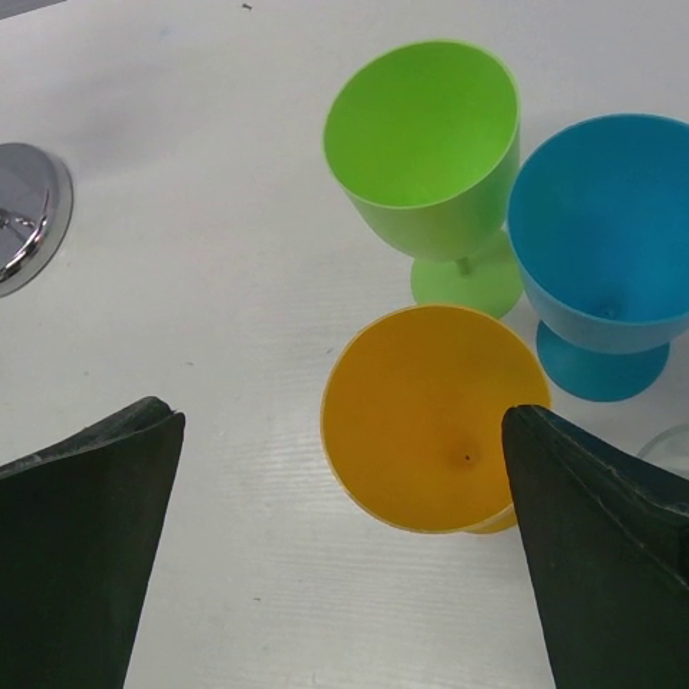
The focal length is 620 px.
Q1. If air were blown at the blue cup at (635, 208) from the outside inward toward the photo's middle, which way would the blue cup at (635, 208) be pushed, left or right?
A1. left

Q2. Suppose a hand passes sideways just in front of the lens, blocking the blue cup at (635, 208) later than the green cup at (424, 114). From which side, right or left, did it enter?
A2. left

